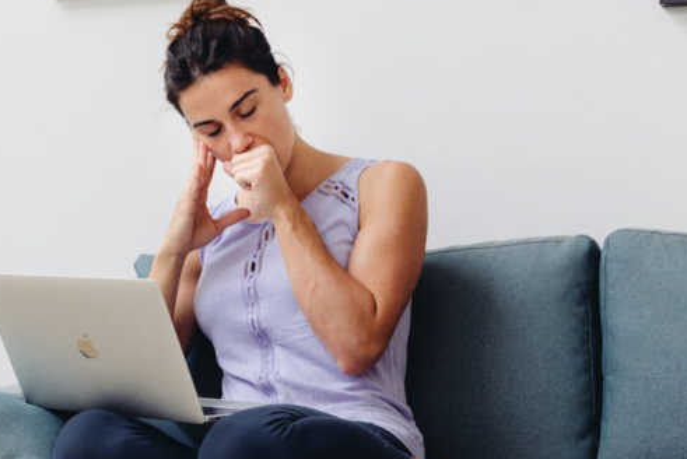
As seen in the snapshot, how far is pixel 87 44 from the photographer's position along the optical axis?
2179 mm

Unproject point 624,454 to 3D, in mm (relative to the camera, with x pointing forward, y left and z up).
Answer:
(1437, -416, -332)

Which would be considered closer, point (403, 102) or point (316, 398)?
point (316, 398)

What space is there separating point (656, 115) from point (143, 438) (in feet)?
3.67

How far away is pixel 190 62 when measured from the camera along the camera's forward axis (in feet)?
5.10

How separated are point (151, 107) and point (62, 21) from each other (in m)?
0.30

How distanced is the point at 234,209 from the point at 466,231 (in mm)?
495

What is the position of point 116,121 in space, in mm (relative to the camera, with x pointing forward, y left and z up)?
(2161, 511, 245)

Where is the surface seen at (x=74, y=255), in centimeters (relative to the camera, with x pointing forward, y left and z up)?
(218, 61, -6)

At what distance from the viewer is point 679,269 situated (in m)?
1.49

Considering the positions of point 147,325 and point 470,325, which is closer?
point 147,325

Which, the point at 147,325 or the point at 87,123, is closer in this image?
the point at 147,325

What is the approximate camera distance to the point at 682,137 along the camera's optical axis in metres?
1.80

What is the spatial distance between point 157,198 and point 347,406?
878mm

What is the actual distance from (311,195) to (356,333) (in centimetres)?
32

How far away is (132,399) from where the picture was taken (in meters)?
1.33

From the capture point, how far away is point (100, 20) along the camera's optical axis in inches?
85.3

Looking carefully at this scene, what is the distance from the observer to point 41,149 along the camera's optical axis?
2209 mm

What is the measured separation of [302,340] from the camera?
150 cm

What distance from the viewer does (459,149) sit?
75.7 inches

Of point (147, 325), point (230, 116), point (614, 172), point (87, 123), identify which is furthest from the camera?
point (87, 123)

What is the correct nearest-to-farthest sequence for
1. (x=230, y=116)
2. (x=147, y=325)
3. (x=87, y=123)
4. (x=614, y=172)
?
(x=147, y=325), (x=230, y=116), (x=614, y=172), (x=87, y=123)

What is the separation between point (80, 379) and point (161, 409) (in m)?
0.14
